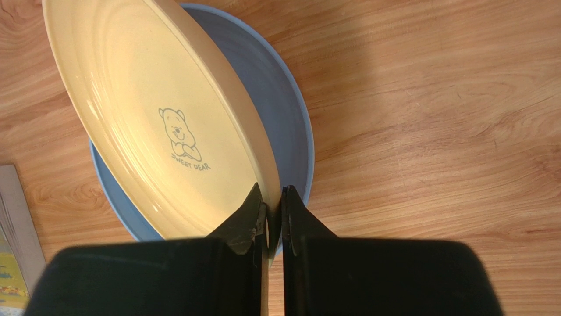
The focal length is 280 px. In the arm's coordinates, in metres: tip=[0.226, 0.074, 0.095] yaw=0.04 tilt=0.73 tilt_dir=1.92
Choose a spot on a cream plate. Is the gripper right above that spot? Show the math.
Cream plate: at (164, 106)
Where the gripper would land: (296, 166)
Gap right in the picture ≈ -0.076 m
Gap up in the picture ≈ 0.043 m
Picture right, in the arm's axes = (cos(yaw), sin(yaw)) = (cos(0.04), sin(0.04)) = (0.999, 0.040)
Picture up, in the arm's axes = (-sin(yaw), cos(yaw)) = (-0.040, 0.999)
Move = gap right × picture right + gap up × picture up = -0.076 × (0.999, 0.040) + 0.043 × (-0.040, 0.999) = (-0.078, 0.040) m
Target = tip + move = (0.226, 0.074) + (-0.078, 0.040) = (0.148, 0.114) m
Distance to move = √((-0.078)² + 0.040²) = 0.088 m
Lined up (within 0.02 m)? 0.088 ≥ 0.02, so no
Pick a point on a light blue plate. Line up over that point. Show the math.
Light blue plate: at (252, 56)
Where the gripper would land: (296, 166)
Gap right in the picture ≈ -0.034 m
Gap up in the picture ≈ 0.077 m
Picture right, in the arm's axes = (cos(yaw), sin(yaw)) = (cos(0.04), sin(0.04)) = (0.999, 0.040)
Picture up, in the arm's axes = (-sin(yaw), cos(yaw)) = (-0.040, 0.999)
Move = gap right × picture right + gap up × picture up = -0.034 × (0.999, 0.040) + 0.077 × (-0.040, 0.999) = (-0.037, 0.076) m
Target = tip + move = (0.226, 0.074) + (-0.037, 0.076) = (0.189, 0.150) m
Distance to move = √((-0.037)² + 0.076²) = 0.085 m
Already lined up (within 0.02 m)? 0.085 ≥ 0.02, so no
